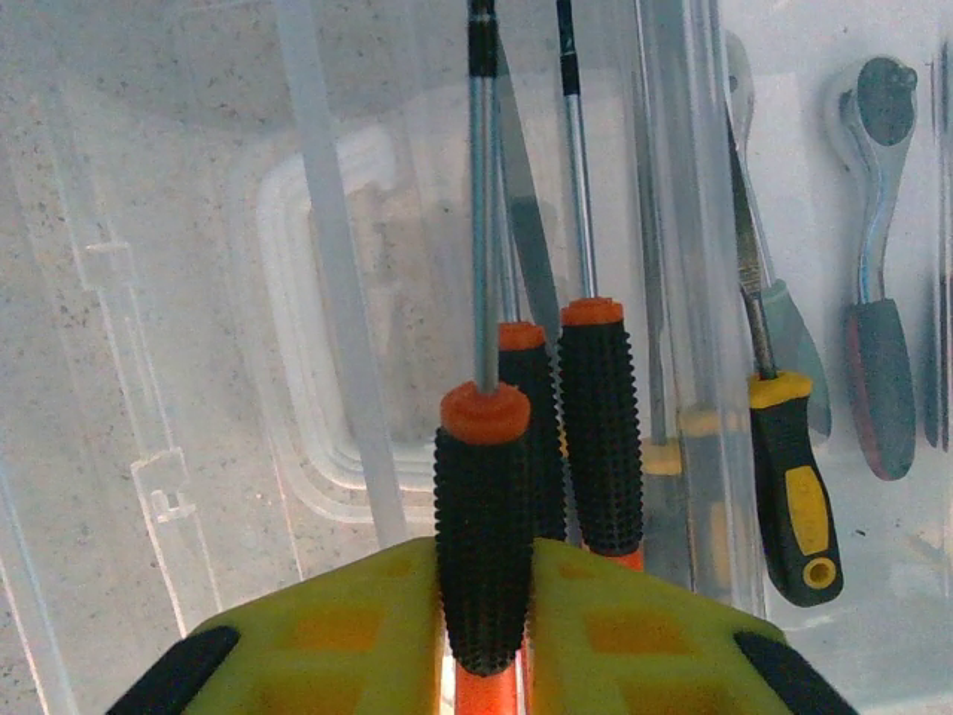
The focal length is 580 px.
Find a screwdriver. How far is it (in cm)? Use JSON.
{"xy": [795, 520], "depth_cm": 14.0}
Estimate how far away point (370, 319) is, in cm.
21.7
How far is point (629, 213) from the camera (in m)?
0.213
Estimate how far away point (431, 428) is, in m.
0.223
